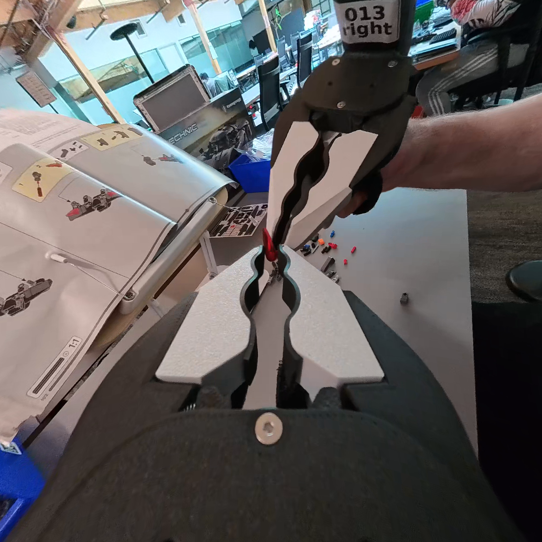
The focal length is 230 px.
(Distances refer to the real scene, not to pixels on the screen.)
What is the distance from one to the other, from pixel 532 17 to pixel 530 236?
1150 mm

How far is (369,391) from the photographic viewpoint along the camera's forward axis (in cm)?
6.0

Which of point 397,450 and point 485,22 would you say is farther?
point 485,22

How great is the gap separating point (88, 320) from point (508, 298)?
4.574 feet

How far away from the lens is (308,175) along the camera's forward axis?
0.178 m

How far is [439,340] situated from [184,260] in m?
0.571

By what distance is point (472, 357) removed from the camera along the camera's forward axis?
0.824 feet

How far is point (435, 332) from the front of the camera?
281mm

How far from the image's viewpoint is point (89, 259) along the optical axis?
25.5 centimetres

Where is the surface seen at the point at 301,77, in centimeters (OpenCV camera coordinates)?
(37.3, -239.7, 282.0)

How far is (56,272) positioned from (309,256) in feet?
1.234

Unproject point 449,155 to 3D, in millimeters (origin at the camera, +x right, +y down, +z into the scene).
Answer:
(185, -119, 235)

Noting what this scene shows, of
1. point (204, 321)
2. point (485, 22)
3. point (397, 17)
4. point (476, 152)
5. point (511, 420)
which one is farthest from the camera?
point (485, 22)

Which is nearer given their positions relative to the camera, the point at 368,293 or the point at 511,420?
the point at 511,420

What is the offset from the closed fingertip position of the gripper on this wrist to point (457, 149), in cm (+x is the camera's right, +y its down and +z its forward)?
(19.3, -11.0, 8.3)

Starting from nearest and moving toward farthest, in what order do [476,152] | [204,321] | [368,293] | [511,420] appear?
1. [204,321]
2. [511,420]
3. [476,152]
4. [368,293]

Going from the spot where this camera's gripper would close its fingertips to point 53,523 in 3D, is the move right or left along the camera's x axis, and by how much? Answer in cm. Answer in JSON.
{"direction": "left", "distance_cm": 3.7}

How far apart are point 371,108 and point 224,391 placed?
7.19 inches

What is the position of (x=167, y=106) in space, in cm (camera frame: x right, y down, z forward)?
(-38.7, -61.8, 85.2)

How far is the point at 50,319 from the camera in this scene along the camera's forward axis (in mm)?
225

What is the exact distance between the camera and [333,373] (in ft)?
0.210

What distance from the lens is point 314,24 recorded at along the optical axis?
4.811m

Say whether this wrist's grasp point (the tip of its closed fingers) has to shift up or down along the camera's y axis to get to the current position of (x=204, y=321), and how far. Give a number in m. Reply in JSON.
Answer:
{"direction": "down", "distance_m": 0.033}

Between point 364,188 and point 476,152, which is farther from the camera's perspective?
point 476,152

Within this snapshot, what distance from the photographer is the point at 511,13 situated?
1.183 m

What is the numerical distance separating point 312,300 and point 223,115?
794mm

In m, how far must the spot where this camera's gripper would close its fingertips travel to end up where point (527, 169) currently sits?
0.325
